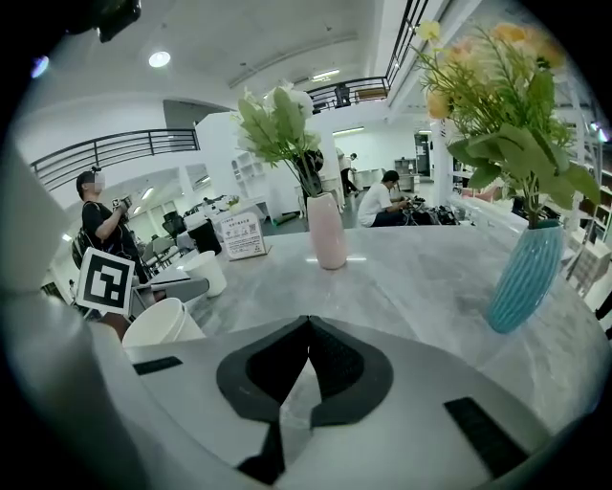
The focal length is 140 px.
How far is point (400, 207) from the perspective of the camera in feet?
5.230

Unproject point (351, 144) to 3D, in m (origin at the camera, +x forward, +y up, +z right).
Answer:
(4.099, 3.370, 1.369)

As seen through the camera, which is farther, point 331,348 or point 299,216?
point 299,216

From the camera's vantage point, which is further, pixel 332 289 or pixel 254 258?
pixel 254 258

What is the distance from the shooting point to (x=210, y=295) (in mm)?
245

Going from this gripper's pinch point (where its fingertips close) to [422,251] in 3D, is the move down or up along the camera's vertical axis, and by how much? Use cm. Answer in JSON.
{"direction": "up", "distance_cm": 4.5}

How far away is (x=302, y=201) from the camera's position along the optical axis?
315.2 centimetres

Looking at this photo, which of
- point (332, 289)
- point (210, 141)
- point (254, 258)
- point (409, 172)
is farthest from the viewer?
point (409, 172)

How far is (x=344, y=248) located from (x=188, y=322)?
0.230 metres

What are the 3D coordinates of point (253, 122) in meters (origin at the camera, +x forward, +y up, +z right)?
(0.141, 0.157, -0.070)

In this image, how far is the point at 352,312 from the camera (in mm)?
167

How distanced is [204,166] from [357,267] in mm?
5263

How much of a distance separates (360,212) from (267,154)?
1.783 m

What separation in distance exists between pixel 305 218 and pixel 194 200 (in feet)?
10.617

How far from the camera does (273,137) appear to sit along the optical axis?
16.9cm

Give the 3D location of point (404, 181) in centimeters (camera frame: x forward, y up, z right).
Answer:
(408.9, 219.9, 318.2)

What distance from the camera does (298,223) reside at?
3027 mm

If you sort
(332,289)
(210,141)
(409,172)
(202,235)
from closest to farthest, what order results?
(332,289) → (202,235) → (210,141) → (409,172)

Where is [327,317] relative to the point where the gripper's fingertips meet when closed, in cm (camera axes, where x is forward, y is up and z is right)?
(6.3, -3.5, 2.9)

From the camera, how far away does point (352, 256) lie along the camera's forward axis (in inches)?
10.77

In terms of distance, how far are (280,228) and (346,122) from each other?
3720 millimetres

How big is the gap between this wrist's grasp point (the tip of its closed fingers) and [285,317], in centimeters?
9.0

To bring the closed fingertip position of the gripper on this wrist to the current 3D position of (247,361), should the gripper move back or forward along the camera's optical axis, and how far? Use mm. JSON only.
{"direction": "back", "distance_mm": 54}

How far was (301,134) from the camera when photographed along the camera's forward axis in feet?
0.589

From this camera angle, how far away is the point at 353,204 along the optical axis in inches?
134.48

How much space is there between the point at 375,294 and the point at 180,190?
4.816m

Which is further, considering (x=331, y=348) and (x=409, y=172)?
(x=409, y=172)
